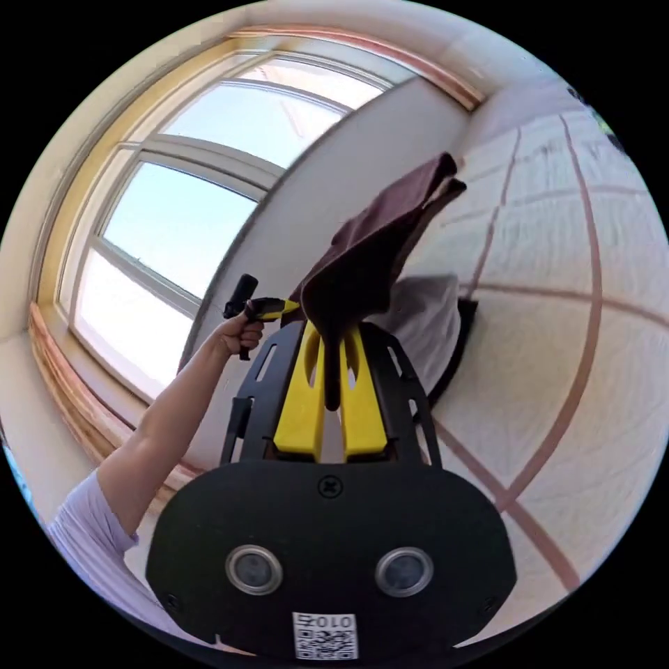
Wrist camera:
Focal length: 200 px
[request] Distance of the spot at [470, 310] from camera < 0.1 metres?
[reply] No.
